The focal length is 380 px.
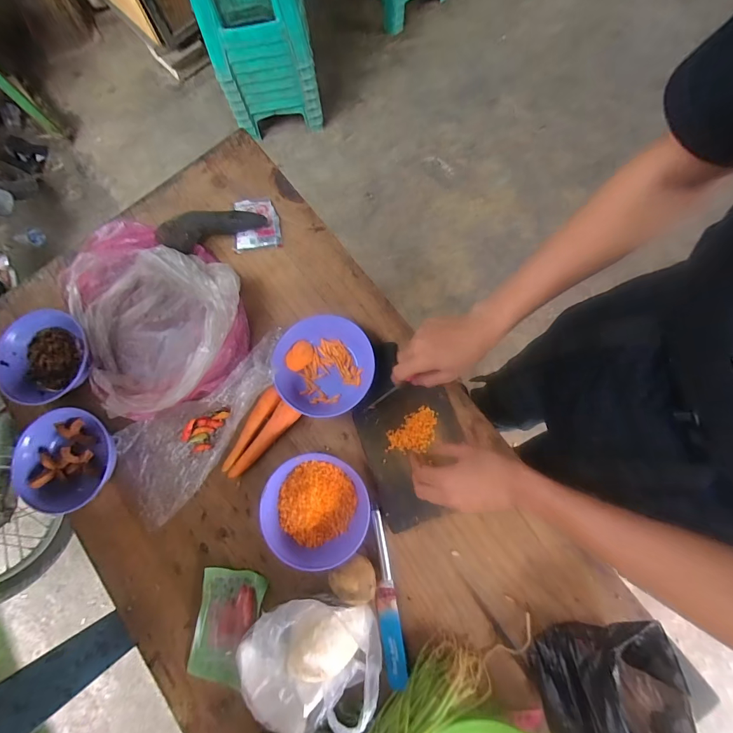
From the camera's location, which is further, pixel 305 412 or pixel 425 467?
pixel 305 412

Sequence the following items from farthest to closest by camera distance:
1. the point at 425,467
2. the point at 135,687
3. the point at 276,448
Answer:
1. the point at 135,687
2. the point at 276,448
3. the point at 425,467

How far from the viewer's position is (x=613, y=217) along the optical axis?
0.386m

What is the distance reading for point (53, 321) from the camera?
2.166 feet

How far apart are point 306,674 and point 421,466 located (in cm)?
29.9

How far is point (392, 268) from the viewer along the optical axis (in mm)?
1568

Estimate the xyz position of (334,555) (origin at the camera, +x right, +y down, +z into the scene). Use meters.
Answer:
(-0.044, 0.256, 0.513)

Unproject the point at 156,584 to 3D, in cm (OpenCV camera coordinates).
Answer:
(-31.8, 32.9, 57.5)

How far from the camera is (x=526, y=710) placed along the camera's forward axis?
484mm

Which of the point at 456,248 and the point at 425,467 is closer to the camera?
the point at 425,467

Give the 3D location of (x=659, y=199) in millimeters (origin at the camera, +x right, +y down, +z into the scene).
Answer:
(285, -163, 365)

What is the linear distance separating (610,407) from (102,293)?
29.49 inches

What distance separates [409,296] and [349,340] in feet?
3.283

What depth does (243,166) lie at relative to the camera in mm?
703

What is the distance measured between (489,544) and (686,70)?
21.16 inches

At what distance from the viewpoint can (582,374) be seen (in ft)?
1.387

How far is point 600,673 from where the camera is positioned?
0.450 m

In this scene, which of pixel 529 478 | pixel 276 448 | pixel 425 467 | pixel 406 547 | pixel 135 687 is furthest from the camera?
pixel 135 687

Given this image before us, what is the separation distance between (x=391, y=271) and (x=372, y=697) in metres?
1.381

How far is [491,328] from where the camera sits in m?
0.464

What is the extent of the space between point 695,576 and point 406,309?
1288mm

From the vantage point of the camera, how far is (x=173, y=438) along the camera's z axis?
2.001ft
